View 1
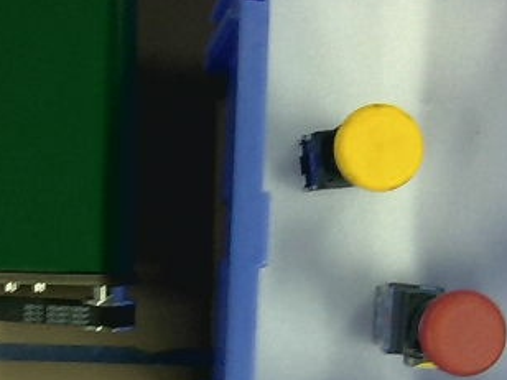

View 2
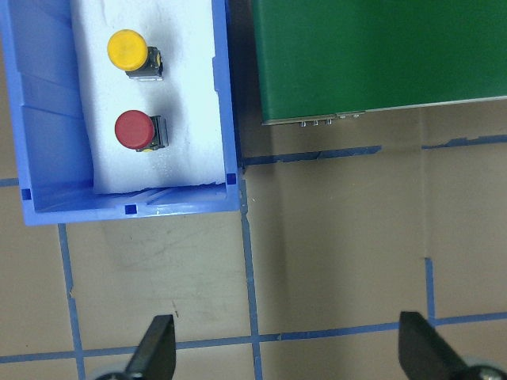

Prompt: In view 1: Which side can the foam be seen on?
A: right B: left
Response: A

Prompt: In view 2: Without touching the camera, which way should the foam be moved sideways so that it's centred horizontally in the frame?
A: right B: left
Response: A

